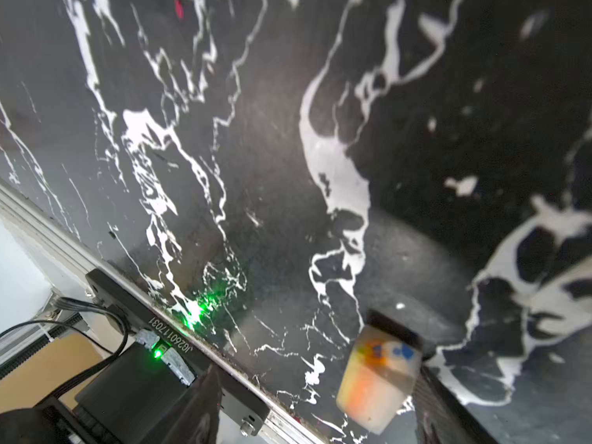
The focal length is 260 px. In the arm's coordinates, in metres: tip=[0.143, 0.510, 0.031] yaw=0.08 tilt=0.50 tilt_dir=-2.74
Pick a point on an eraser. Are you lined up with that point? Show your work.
Eraser: pixel (379, 379)
Spot straight below the gripper: (341, 339)
Gap right in the image ≈ 0.019 m
Gap up in the image ≈ 0.009 m (as if seen from straight overhead; perspective puts the point's pixel below the landing spot)
Image right, in the arm's axes = (cos(yaw), sin(yaw)) = (cos(0.08), sin(0.08)) = (0.997, 0.080)
Image up, in the arm's axes = (-sin(yaw), cos(yaw)) = (-0.080, 0.997)
Move = gap right * image right + gap up * image up = 0.019 * (0.997, 0.080) + 0.009 * (-0.080, 0.997) = (0.018, 0.010) m
Target = tip + move = (0.143, 0.510) + (0.018, 0.010) = (0.161, 0.520) m
Length of the move = sqrt(0.018^2 + 0.010^2) = 0.021 m
Lined up (within 0.02 m)? 0.021 >= 0.02, so no
